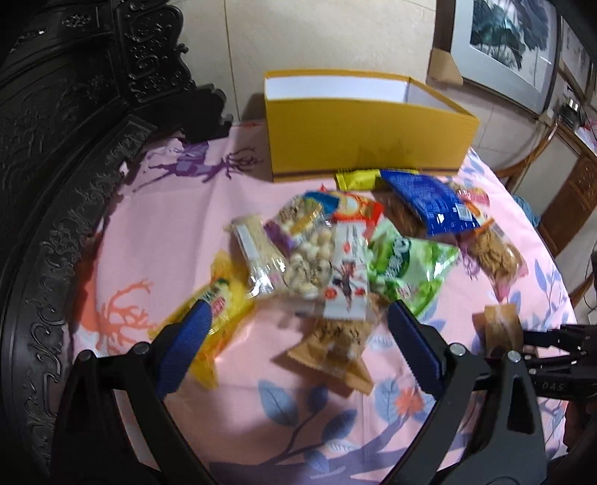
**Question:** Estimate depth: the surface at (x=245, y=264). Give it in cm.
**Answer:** It's about 19.7 cm away.

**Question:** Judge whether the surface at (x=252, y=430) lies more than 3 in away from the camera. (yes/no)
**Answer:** Yes

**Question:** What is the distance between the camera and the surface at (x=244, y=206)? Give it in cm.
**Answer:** Roughly 28.3 cm from the viewpoint.

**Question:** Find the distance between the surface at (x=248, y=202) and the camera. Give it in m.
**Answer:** It's about 0.289 m away.

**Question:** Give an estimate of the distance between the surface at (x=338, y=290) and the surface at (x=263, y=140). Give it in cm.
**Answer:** About 33.4 cm.

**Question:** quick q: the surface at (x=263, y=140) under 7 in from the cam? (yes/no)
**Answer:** No

